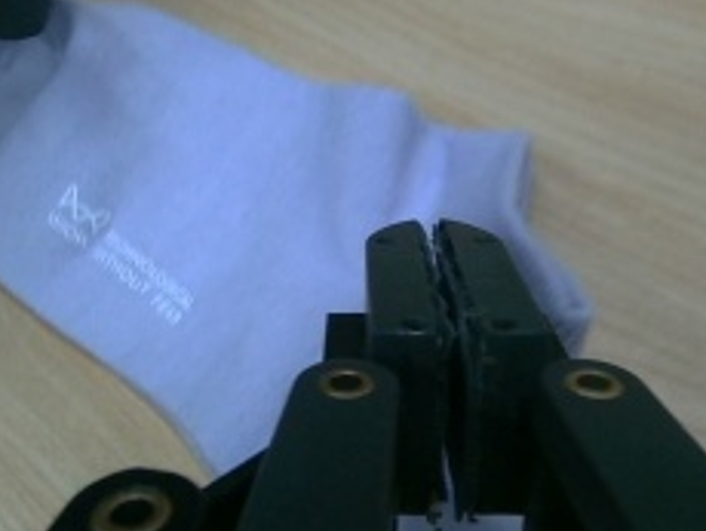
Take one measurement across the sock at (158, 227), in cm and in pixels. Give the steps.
Real size ~ 11.3 cm
Opposite edges: (2, 281), (449, 128)
Size in the image = sqrt((449 - 2)**2 + (281 - 128)**2) = 472 px
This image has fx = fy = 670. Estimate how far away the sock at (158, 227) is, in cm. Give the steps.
Distance = focal length * real size / size in the image = 670 * 11.3 / 472 = 16.0 cm
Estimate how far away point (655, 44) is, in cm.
16.6
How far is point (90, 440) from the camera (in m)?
0.137
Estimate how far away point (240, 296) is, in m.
0.142
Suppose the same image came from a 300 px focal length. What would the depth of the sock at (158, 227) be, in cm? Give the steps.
Distance = focal length * real size / size in the image = 300 * 11.3 / 472 = 7.2 cm
